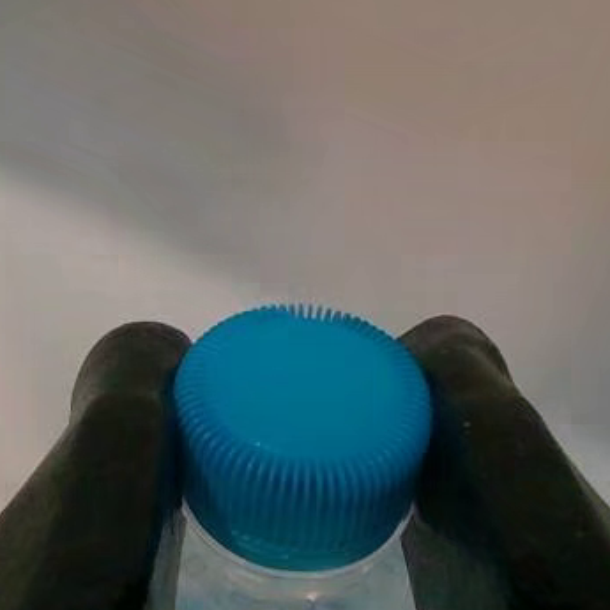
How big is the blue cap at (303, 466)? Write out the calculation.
Real span ≈ 3.1 cm
Edges: (303, 306), (303, 570)
Span in pixels = 570 - 306 = 264 px
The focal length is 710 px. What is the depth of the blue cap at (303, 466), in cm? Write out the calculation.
Depth = focal length · real span / span in pixels = 710 · 3.1 / 264 = 8.3 cm
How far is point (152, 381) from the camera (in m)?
0.081
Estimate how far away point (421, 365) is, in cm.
8.5
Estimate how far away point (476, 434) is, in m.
0.071
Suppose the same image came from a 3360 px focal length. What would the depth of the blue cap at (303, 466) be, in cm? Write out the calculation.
Depth = focal length · real span / span in pixels = 3360 · 3.1 / 264 = 39.5 cm
